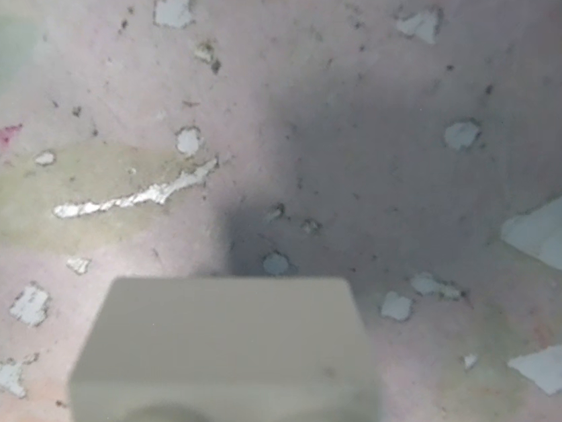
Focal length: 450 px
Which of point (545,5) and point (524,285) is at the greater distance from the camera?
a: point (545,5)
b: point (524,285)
b
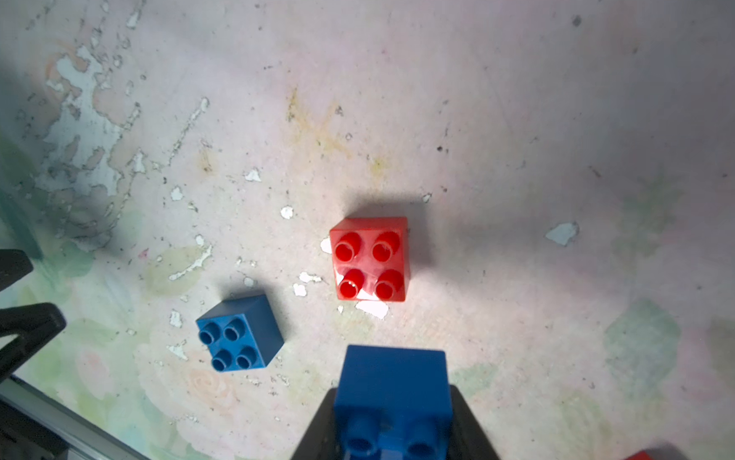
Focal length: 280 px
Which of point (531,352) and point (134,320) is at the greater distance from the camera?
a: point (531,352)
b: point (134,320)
b
